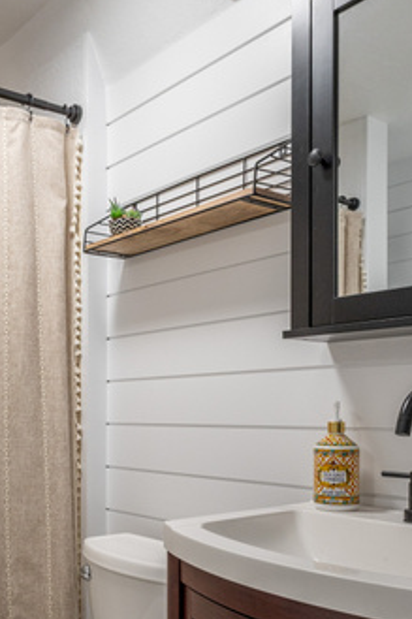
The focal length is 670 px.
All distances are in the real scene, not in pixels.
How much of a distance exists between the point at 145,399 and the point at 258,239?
576 millimetres

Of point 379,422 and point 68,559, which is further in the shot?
point 68,559

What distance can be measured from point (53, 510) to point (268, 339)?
827mm

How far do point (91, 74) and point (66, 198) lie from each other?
398mm

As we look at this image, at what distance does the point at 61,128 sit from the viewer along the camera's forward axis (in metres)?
2.08

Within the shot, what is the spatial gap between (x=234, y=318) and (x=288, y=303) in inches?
6.7

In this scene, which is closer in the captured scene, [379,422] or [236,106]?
[379,422]

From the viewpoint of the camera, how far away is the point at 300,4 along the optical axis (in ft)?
4.67

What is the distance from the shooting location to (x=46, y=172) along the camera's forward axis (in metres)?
2.02

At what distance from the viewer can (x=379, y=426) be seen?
135 centimetres

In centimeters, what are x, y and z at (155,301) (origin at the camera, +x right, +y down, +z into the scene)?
(-15, -1, 191)

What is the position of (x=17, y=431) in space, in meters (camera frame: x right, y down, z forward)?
(-0.54, 0.35, 1.82)

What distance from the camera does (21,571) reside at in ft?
5.78

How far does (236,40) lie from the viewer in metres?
1.76

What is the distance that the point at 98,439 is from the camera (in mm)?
2022

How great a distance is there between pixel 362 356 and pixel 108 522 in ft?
3.33

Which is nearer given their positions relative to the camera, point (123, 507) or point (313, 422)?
point (313, 422)

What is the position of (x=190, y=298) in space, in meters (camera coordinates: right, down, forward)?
(-0.05, -0.02, 1.79)

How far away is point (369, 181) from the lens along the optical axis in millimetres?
1308

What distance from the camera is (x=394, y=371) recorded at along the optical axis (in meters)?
1.35

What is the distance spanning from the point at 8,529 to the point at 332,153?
1260 mm
